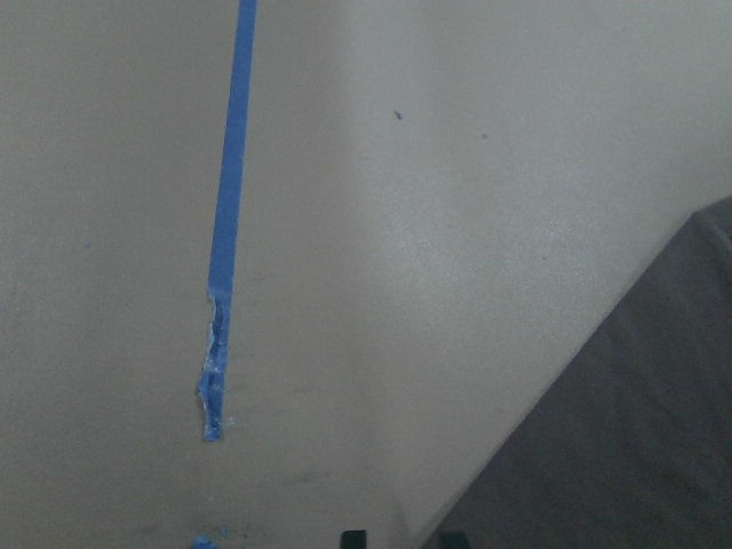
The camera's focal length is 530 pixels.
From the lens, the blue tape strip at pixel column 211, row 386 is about 19.5 cm away.
